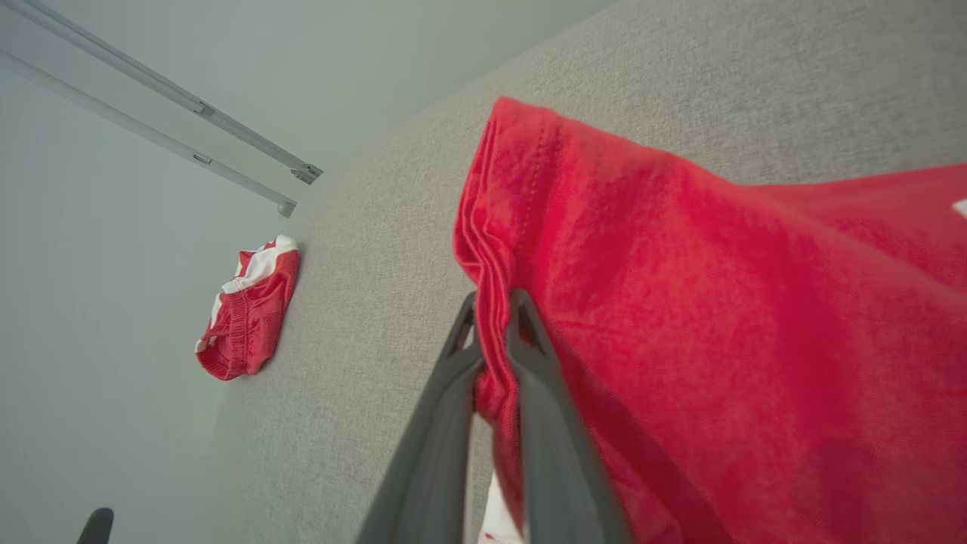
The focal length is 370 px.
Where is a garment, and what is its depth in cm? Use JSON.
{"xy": [236, 344], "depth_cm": 40.5}
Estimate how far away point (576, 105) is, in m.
0.266
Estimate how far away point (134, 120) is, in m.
0.790
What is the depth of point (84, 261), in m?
0.719
